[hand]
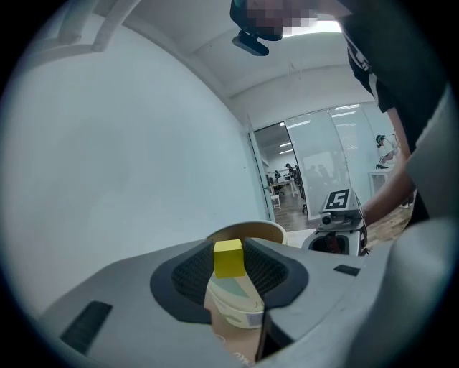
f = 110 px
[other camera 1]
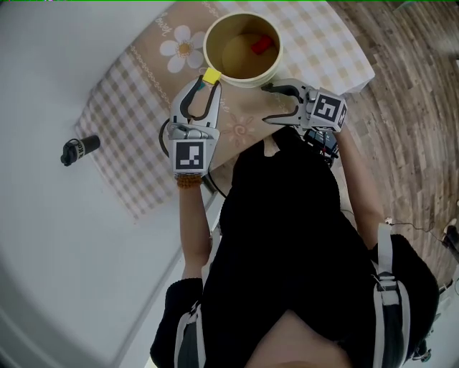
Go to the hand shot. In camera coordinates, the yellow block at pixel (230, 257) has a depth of 0.10 metres.
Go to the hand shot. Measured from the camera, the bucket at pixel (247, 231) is 0.27 metres away.
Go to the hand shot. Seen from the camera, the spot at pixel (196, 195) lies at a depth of 0.65 metres.
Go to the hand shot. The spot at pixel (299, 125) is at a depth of 2.19 metres.
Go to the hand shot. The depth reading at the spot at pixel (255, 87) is 2.26 metres.
